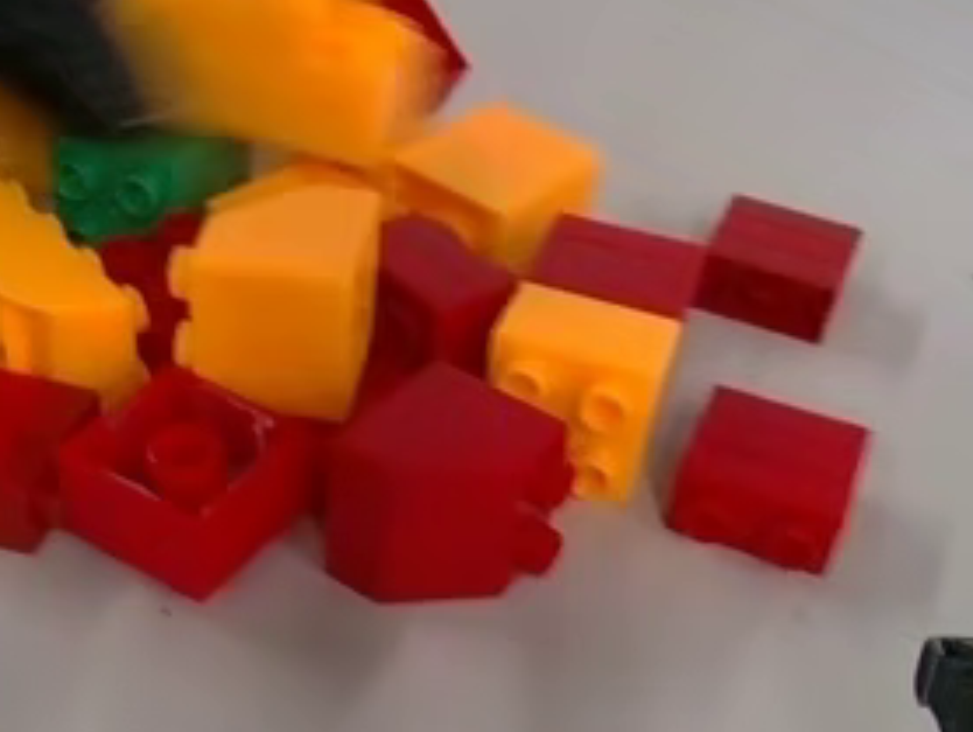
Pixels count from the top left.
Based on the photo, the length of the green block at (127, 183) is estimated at 0.04 m.
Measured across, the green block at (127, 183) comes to 0.02 m.
